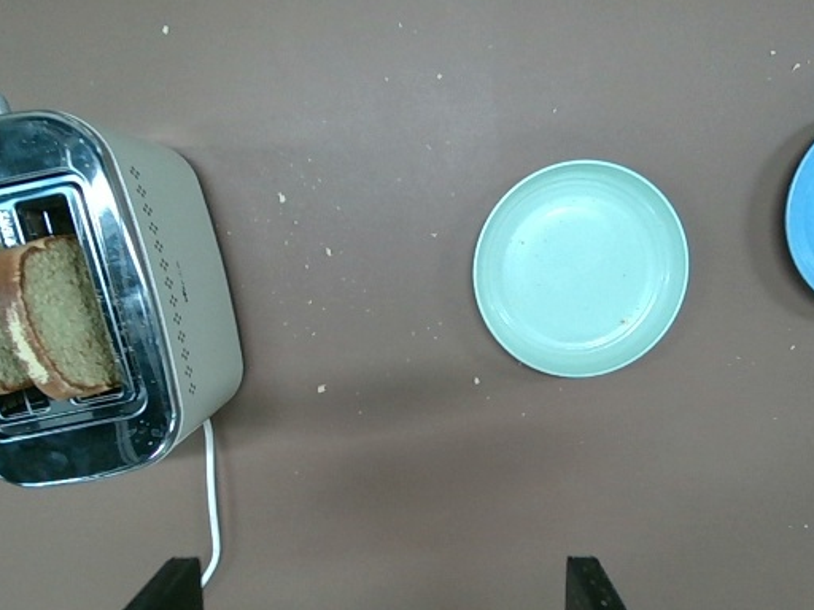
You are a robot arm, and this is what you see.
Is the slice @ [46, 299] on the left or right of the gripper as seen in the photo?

Left!

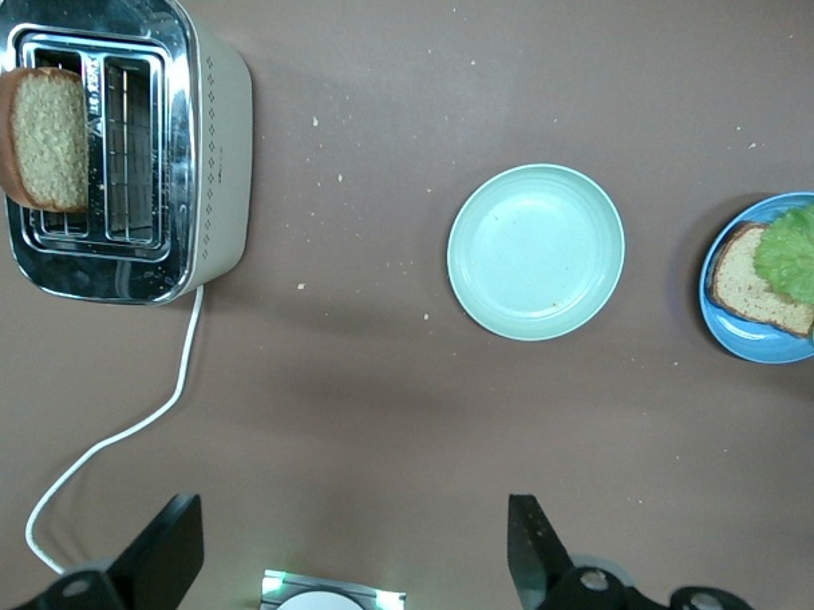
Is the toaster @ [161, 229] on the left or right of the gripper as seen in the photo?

Left!

